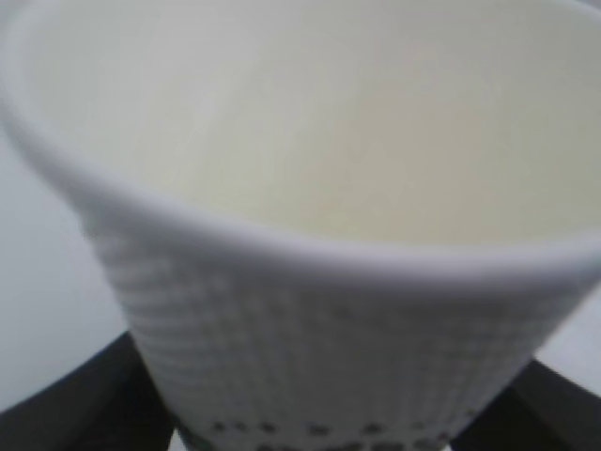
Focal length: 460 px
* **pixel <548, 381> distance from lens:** 8 centimeters
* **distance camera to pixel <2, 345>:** 19 centimeters
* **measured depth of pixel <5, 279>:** 22 centimeters
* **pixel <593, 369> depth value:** 24 centimeters
